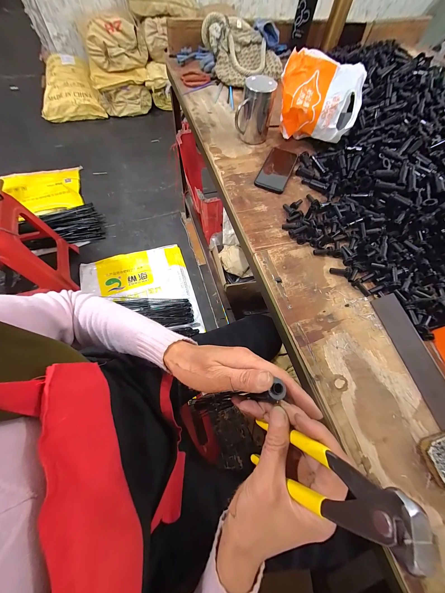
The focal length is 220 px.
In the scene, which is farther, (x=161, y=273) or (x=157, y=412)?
(x=161, y=273)

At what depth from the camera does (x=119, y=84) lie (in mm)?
1619

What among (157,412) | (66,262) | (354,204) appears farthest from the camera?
(66,262)

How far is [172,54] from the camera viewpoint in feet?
2.65

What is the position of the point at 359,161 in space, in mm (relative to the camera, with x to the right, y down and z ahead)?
(335, -329, 537)

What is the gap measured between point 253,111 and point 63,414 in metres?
0.72

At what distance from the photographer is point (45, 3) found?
1507mm

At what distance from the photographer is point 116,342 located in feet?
1.04

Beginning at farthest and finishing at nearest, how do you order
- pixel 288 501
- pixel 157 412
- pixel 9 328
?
1. pixel 157 412
2. pixel 9 328
3. pixel 288 501

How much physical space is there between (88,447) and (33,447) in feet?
0.14

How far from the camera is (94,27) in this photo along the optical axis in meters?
1.38

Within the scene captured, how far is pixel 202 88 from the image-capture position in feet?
2.35

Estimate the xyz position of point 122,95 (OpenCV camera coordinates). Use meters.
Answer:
(-0.760, -1.529, 1.676)

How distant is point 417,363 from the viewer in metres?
0.37

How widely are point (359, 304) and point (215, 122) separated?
63.1 centimetres

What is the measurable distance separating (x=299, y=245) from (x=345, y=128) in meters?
0.32

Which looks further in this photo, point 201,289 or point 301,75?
point 201,289

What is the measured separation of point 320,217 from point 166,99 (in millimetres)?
1999

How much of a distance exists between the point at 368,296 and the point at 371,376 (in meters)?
0.15

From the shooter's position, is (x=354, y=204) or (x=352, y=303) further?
(x=354, y=204)

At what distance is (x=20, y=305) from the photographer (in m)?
0.26

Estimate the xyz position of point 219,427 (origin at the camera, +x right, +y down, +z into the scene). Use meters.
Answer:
(-0.011, 0.560, 0.941)

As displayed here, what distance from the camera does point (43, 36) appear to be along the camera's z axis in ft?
5.43
